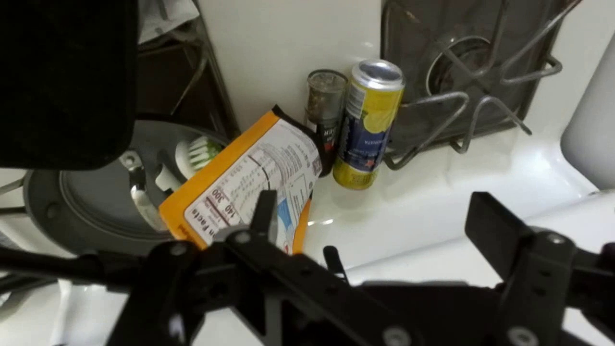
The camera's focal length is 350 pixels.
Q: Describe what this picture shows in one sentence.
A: A robot gripper is over a white stovetop that holds a dark pan with a brush in it, an orange and white food package, a small spice container and a yellow and blue can beside a burner grate.
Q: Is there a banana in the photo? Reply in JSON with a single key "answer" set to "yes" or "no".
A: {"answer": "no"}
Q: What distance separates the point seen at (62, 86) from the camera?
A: around 17.3 cm
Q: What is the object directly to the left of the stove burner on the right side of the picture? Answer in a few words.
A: A yellow and blue can
